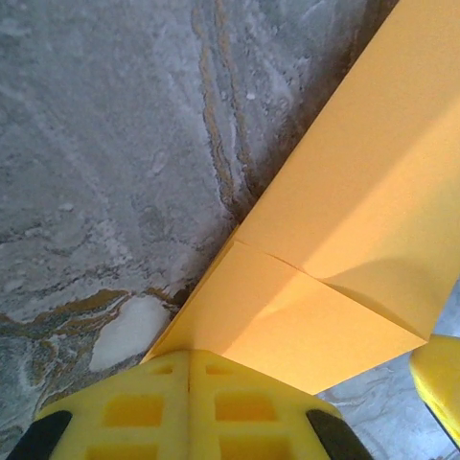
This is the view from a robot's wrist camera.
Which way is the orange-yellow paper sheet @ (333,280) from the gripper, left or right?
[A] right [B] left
A
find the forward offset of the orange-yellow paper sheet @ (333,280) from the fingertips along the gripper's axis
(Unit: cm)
1.5cm
